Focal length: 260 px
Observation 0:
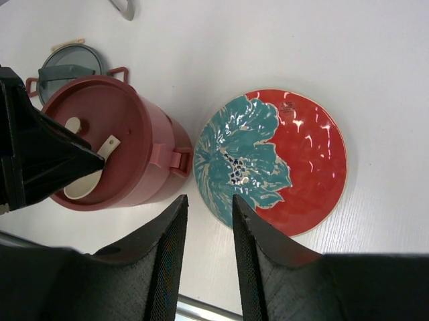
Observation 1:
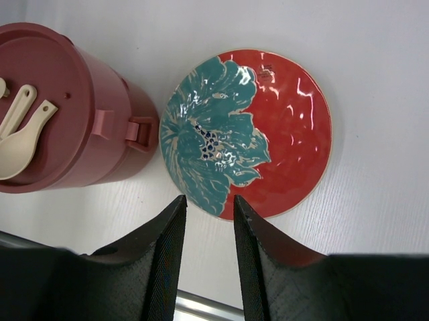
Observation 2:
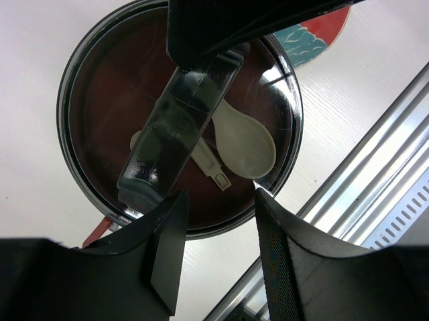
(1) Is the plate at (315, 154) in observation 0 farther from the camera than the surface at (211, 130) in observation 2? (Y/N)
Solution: Y.
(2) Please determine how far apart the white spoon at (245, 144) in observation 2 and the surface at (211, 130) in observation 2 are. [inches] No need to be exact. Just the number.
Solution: 1
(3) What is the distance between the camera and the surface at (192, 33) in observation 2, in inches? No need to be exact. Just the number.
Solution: 4
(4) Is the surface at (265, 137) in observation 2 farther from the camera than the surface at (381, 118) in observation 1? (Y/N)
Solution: N.
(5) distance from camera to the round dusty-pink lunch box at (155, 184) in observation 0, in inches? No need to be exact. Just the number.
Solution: 12
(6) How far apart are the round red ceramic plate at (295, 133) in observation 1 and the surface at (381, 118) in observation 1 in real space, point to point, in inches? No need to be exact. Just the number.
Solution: 4
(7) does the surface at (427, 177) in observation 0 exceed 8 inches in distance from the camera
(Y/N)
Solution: Y.
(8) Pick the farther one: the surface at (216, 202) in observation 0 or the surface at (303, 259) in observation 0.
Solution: surface at (216, 202) in observation 0
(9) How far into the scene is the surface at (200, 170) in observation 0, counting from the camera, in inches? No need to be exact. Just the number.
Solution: 15
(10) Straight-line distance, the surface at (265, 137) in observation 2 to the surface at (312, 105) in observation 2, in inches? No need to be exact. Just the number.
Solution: 8
